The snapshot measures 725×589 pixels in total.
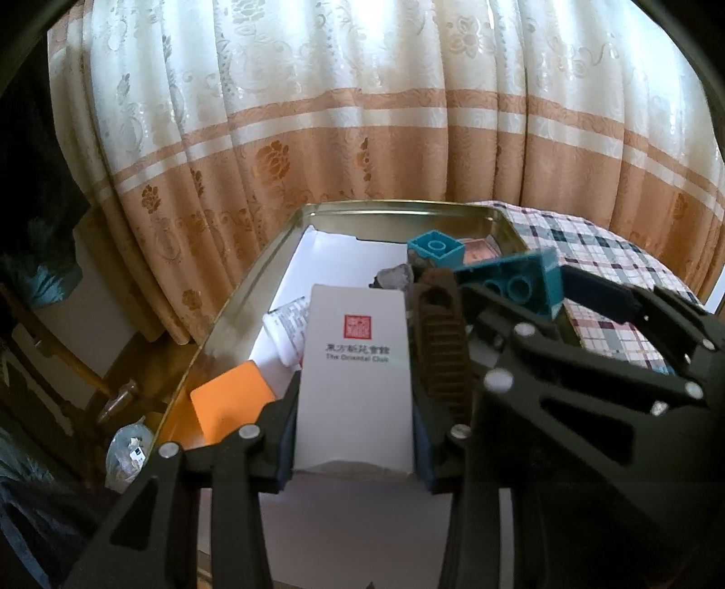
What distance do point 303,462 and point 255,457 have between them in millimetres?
18

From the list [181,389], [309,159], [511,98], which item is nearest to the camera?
[181,389]

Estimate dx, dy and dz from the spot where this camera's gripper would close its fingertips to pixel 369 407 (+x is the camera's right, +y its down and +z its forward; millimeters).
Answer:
(5, -1, -37)

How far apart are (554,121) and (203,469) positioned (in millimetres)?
527

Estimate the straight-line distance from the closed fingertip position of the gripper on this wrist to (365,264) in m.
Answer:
0.139

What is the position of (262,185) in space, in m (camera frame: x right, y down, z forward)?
(-0.176, -0.239, 0.472)

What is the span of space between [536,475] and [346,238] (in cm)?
25.7

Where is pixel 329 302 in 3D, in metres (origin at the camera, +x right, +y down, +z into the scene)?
(-0.010, -0.003, 0.115)

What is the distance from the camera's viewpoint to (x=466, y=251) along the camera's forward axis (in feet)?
0.723

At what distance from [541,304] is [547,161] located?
382mm

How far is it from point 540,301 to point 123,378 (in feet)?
4.581

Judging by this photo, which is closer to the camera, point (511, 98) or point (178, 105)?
point (511, 98)

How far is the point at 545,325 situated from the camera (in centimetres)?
7.9

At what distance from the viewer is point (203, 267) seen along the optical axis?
2.365ft

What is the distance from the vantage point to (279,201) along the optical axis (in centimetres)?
51.1

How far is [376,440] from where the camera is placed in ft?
0.284

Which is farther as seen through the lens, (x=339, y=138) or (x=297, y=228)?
(x=339, y=138)

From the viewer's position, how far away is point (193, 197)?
1.973 ft

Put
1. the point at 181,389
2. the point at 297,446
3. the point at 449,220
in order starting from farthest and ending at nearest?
the point at 449,220, the point at 181,389, the point at 297,446

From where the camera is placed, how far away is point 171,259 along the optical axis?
2.196ft

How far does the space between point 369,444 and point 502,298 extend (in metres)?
0.078

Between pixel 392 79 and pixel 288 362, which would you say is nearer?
pixel 288 362

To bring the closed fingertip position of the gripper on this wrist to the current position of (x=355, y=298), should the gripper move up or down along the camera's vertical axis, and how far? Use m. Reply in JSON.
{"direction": "up", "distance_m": 0.039}

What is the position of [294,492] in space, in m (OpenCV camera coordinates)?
(-0.030, 0.090, 0.112)

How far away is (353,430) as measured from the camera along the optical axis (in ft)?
0.290

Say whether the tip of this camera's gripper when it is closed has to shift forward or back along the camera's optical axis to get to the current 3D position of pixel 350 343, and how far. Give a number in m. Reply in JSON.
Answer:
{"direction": "back", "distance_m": 0.024}

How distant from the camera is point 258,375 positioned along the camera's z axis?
0.391ft
